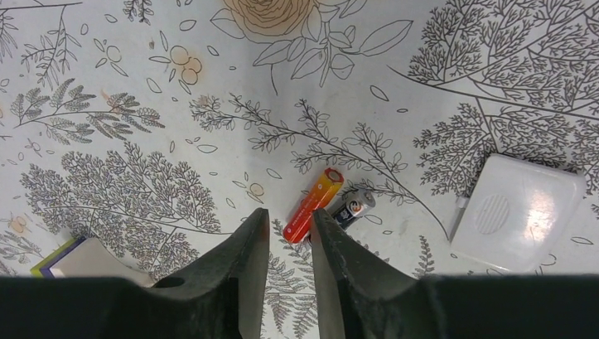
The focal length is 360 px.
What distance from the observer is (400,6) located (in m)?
0.125

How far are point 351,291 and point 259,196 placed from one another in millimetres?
121

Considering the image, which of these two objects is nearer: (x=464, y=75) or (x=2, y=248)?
(x=464, y=75)

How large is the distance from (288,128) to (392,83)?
0.158 ft

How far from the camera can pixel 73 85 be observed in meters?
0.185

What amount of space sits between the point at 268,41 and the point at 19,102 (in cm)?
16.2

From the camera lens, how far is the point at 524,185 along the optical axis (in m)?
0.134

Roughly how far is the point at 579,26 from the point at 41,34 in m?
0.227

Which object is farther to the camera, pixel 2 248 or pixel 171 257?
pixel 2 248

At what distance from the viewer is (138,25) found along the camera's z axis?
0.158 meters

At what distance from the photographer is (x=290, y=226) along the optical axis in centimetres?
17.5

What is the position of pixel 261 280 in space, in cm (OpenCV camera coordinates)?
(-1.3, 3.8, 12.1)

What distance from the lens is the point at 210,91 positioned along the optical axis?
0.163 meters

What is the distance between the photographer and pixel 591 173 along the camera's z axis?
132mm

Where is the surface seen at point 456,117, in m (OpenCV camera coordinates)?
(0.059, -0.020, 0.136)

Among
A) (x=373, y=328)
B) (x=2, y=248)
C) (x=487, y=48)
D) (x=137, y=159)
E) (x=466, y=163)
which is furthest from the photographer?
(x=2, y=248)

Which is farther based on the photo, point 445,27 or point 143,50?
point 143,50

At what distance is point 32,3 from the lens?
0.169 meters

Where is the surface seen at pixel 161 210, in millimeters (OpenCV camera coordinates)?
(-81, 24, 209)

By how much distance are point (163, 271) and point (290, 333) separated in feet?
0.303

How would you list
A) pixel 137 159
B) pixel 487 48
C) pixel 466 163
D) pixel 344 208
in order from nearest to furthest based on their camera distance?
1. pixel 487 48
2. pixel 466 163
3. pixel 344 208
4. pixel 137 159

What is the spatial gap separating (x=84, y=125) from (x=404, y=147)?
6.74 inches

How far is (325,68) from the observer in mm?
143
